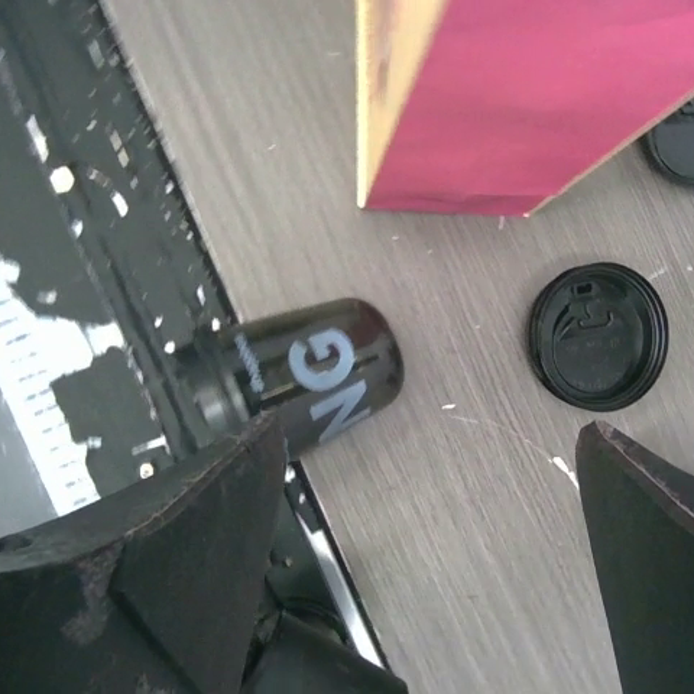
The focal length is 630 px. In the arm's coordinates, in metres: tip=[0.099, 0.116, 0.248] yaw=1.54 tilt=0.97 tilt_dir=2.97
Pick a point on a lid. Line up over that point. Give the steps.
Lid: at (596, 328)
Where the gripper would land: (364, 416)
Error right in the picture ≈ 0.146 m
Error up in the picture ≈ 0.053 m
Picture right, in the arm's axes = (cos(yaw), sin(yaw)) = (cos(1.54), sin(1.54)) = (0.031, 1.000)
Picture up, in the arm's axes = (-sin(yaw), cos(yaw)) = (-1.000, 0.031)
Move = error right × picture right + error up × picture up = 0.146 × (0.031, 1.000) + 0.053 × (-1.000, 0.031) = (-0.048, 0.148) m
Goal = tip + move = (0.099, 0.116) + (-0.048, 0.148) = (0.051, 0.264) m
Distance to move = √((-0.048)² + 0.148²) = 0.156 m
Lined up before moving (within 0.02 m)? 0.156 ≥ 0.02, so no
